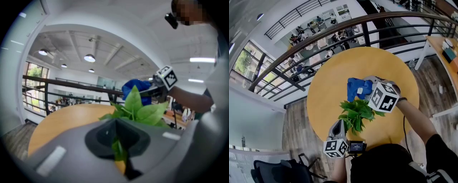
Query: Does the point at (137, 60) lie farther from the camera than the point at (74, 68)?
Result: nope
Query: Is the point at (75, 72) less than 200 centimeters from the camera?
Result: nope
Query: Which of the two, the point at (96, 73) or the point at (96, 47), is further from the camera?
Result: the point at (96, 73)
Query: please estimate depth for the point at (70, 79)
Result: 486 centimeters
Query: Tell me if the point at (89, 72) is beyond 1000 centimeters from the camera.
Result: nope
